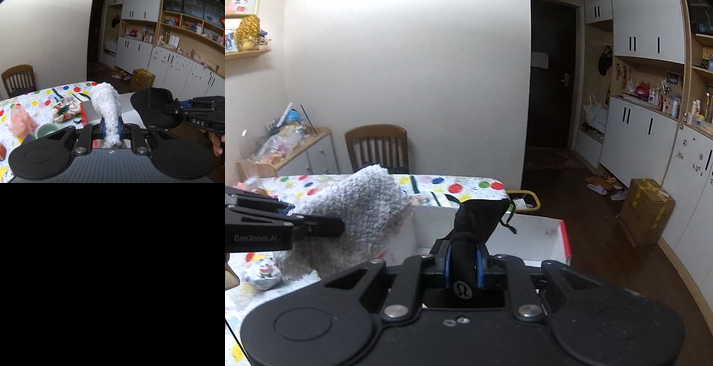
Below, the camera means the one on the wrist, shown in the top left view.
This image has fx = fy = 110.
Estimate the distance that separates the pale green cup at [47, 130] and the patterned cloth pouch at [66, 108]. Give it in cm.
about 17 centimetres
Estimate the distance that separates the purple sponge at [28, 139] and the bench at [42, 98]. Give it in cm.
about 29 centimetres
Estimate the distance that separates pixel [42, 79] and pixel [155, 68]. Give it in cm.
about 179 centimetres
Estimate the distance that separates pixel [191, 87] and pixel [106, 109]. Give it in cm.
about 173 centimetres
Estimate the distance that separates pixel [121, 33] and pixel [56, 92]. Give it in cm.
about 231 centimetres
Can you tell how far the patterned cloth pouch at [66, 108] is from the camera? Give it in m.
about 0.43 metres
